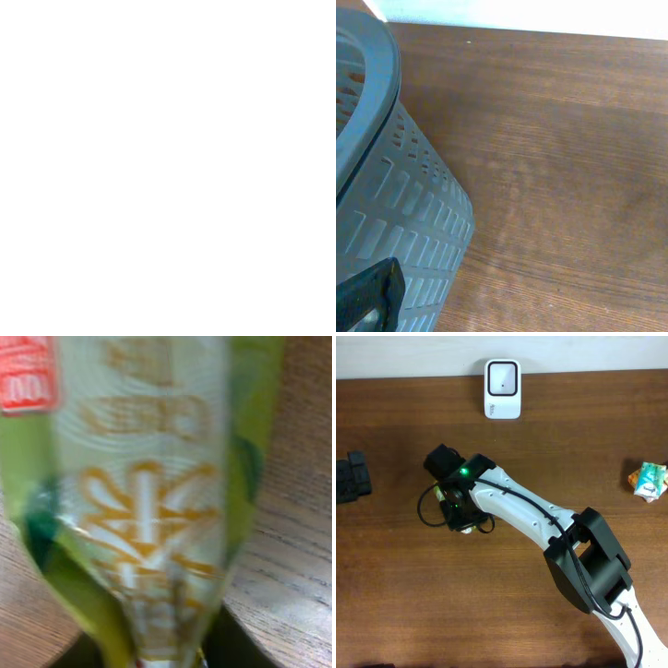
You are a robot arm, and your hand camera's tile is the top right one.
[request] Depth of the surface at x=411, y=61 from the viewer?
[reply] Roughly 24.0 in
[request] what depth is the surface at x=542, y=238 at
[reply] Roughly 15.6 in
[request] Depth estimate for the surface at x=431, y=29, please.
[reply] Roughly 25.0 in
[request] camera distance: the surface at x=559, y=109 less than the surface at x=488, y=314?
[reply] No
[request] how far away is the surface at x=346, y=49 from the camera in this shot
[reply] Roughly 8.4 in
[request] What distance is the surface at x=429, y=175 from the camera at?
[reply] Roughly 10.5 in
[request] Give me the direct distance from the surface at x=542, y=238 to the surface at x=488, y=314.
[reply] Roughly 4.5 in
